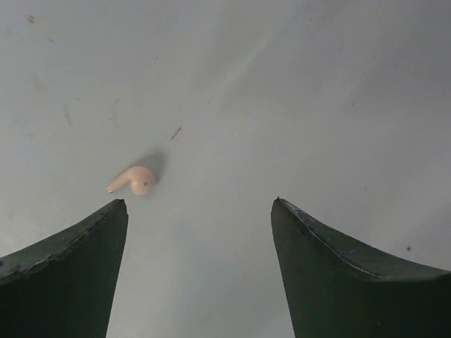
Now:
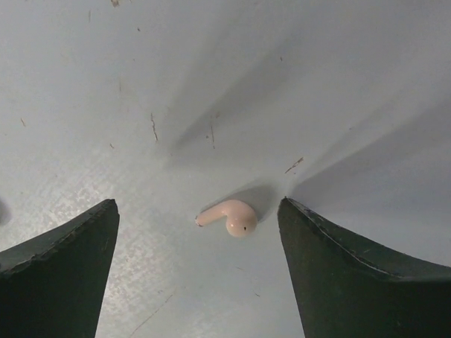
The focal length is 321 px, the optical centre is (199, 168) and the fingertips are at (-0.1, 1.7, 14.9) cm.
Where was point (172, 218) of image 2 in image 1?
[87, 191]
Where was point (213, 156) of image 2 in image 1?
[117, 133]
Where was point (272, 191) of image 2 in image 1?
[165, 155]
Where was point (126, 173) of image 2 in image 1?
[45, 158]
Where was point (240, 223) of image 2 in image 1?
[141, 180]
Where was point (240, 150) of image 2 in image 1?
[137, 126]
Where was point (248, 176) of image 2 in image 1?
[145, 145]
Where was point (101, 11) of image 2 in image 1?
[18, 27]
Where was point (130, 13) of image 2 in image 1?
[44, 28]
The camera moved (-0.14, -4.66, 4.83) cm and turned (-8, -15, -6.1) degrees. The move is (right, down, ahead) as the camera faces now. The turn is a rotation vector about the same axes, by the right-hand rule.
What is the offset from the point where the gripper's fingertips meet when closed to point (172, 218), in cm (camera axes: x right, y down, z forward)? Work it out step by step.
In image 1: (87, 191)
Lens distortion: small
Corrected for the turn = (87, 191) rotated by (8, 15, 6.1) degrees = (176, 139)
Parallax in y = 139 - 218 = -79 px
Pixels from centre = 139 - 168 = -29 px
Depth = (focal length * move down - pixels from centre * move ahead) / parallax = (321 * (-4.66) - (-29) * 4.83) / (-79) = (-1495.86 - (-140.07)) / (-79) = -1355.79 / (-79) = 17.2 cm
Right of the camera = (x - centre x) * depth / focal length = (172 - 199) * 17.2 / 321 = -1.4 cm
Down from the camera = (y - centre y) * depth / focal length = (218 - 168) * 17.2 / 321 = 2.7 cm
Offset = (right, down, depth) - fingertips = (-1.4, 2.7, 17.2) - (-0.1, 1.7, 14.9) = (-1.3, 1.0, 2.3) cm
Would the fingertips close on that exact spot? no
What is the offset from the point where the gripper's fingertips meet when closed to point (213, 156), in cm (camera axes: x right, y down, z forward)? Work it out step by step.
In image 1: (117, 133)
Lens distortion: small
Corrected for the turn = (117, 133) rotated by (8, 15, 6.1) degrees = (208, 84)
Parallax in y = 84 - 156 = -72 px
Pixels from centre = 84 - 168 = -84 px
Depth = (focal length * move down - pixels from centre * move ahead) / parallax = (321 * (-4.66) - (-84) * 4.83) / (-72) = (-1495.86 - (-405.72)) / (-72) = -1090.14 / (-72) = 15.1 cm
Right of the camera = (x - centre x) * depth / focal length = (213 - 199) * 15.1 / 321 = 0.7 cm
Down from the camera = (y - centre y) * depth / focal length = (156 - 168) * 15.1 / 321 = -0.6 cm
Offset = (right, down, depth) - fingertips = (0.7, -0.6, 15.1) - (-0.1, 1.7, 14.9) = (0.8, -2.3, 0.2) cm
Would the fingertips close on that exact spot? no
